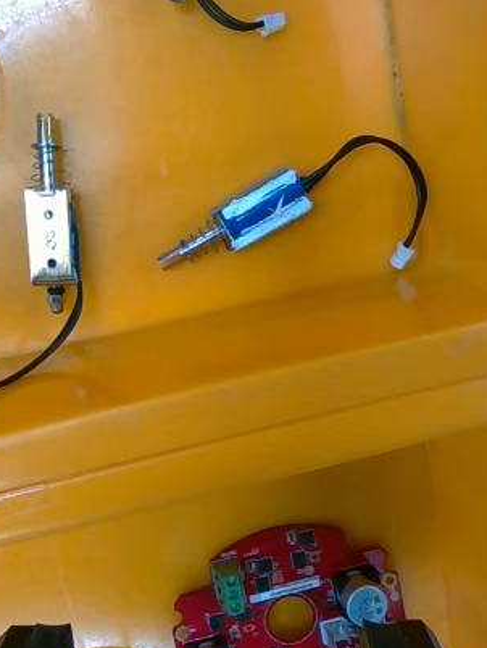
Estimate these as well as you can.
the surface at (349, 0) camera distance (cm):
20.9
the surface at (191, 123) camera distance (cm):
20.8
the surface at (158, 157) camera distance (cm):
20.9
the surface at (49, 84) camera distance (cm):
19.9
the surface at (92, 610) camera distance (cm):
23.7
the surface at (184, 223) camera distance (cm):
21.4
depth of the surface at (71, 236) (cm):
19.8
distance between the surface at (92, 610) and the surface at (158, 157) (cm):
17.0
